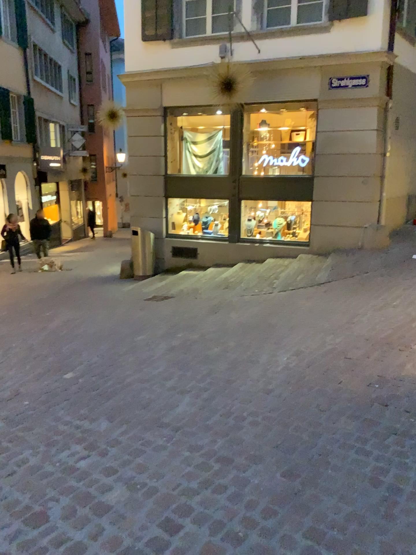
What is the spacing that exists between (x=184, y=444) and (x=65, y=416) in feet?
2.95

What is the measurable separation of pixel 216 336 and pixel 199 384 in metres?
1.24

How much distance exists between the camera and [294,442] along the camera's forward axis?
2568mm

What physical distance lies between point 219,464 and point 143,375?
1428 mm

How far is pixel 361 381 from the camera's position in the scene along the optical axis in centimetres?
333

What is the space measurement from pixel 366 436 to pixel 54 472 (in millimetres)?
1712

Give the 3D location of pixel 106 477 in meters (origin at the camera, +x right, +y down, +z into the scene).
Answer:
(-0.50, 1.03, 2.30)

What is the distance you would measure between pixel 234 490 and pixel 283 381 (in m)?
1.32

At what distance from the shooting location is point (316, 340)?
14.1ft

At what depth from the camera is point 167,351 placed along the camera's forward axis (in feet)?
13.9

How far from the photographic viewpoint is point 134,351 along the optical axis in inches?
170

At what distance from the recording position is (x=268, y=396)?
10.3ft

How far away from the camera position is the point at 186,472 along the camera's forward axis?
2.31 m

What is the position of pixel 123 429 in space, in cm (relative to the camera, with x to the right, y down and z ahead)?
(-51, 96, 280)

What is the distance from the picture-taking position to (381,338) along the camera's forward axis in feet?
13.9

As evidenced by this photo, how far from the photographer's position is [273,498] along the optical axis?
2094 millimetres

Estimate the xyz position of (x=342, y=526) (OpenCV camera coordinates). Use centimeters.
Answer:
(56, 106, 191)
